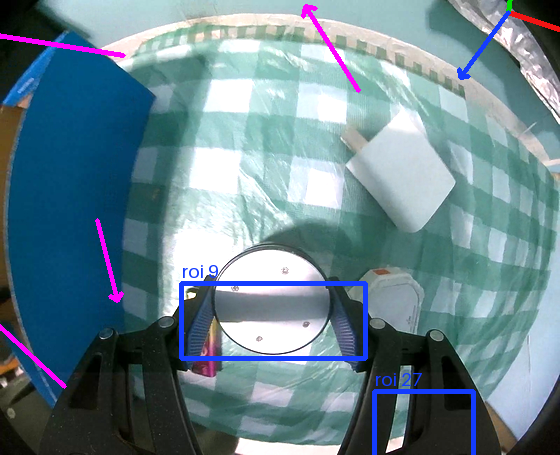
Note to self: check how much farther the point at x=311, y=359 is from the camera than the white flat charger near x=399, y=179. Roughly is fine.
4 cm
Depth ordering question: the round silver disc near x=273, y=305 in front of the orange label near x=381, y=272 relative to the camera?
Yes
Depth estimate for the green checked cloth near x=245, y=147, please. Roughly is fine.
14 cm
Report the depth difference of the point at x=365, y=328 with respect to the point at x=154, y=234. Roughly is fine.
-8 cm
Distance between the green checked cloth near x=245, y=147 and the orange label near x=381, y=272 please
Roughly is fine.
12 cm
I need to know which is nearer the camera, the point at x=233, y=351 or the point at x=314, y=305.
The point at x=314, y=305
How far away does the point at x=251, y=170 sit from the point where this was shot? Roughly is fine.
14 cm
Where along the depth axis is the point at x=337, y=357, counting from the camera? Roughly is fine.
14 cm
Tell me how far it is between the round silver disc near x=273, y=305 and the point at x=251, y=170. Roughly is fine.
9 cm
